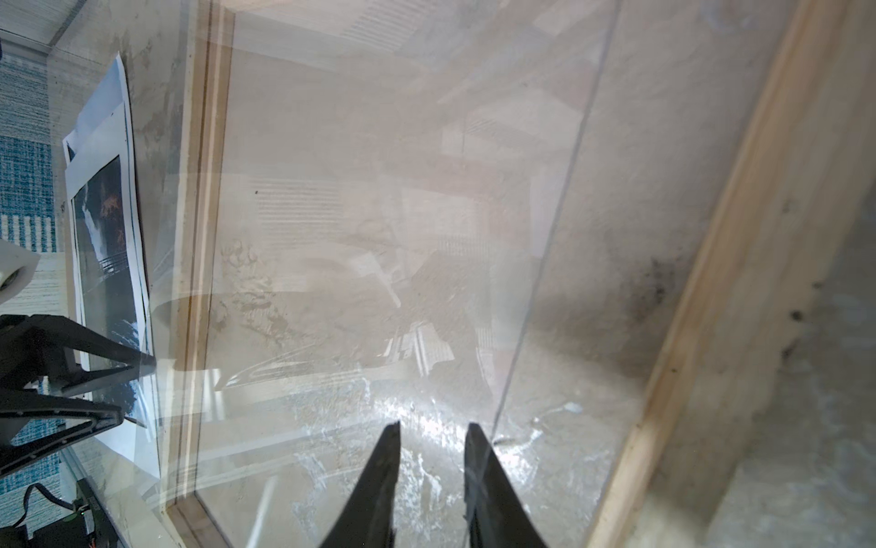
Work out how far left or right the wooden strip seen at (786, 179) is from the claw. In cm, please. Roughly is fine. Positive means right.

+10

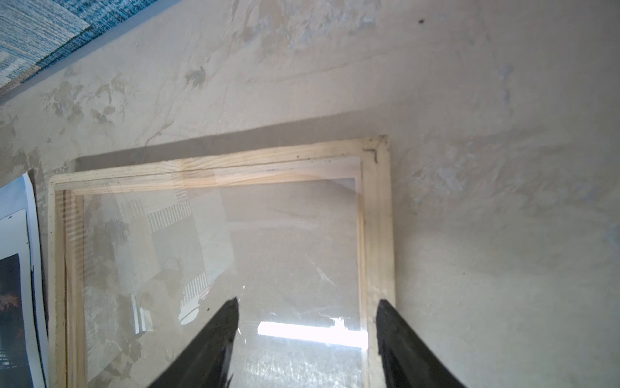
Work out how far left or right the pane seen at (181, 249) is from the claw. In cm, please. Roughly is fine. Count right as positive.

-11

